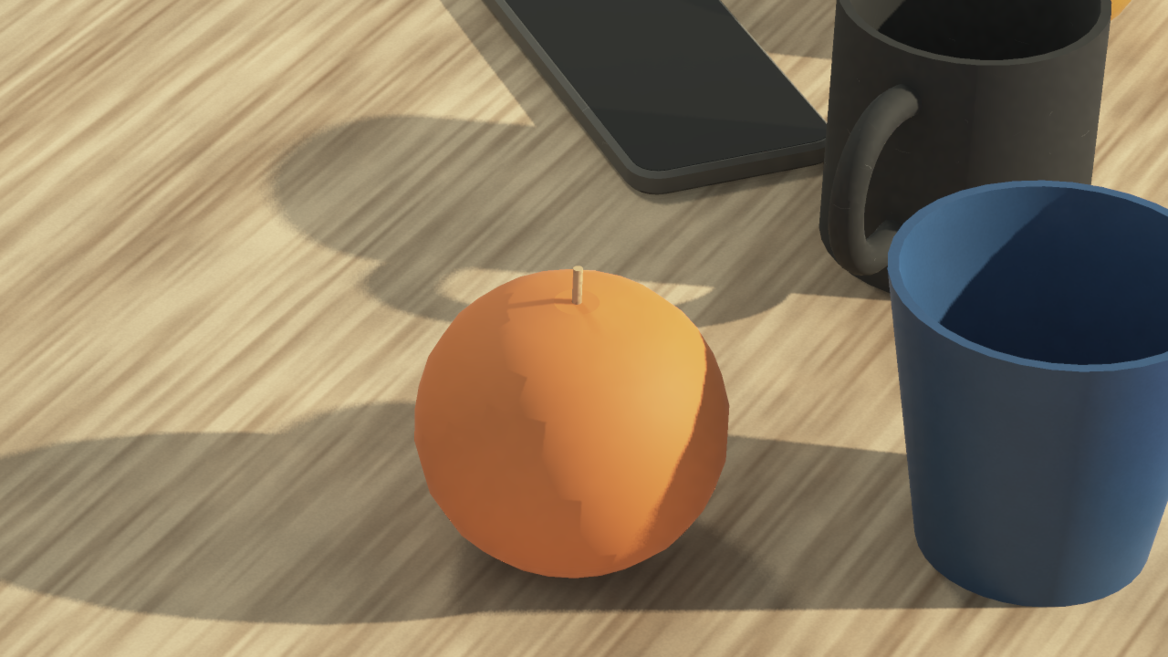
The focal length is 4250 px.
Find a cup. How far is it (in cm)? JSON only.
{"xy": [1026, 433], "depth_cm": 106.6}
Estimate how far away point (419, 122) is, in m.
1.30
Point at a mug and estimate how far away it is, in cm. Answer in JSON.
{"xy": [952, 109], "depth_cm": 118.8}
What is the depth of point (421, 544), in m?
1.12
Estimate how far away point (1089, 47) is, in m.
1.19
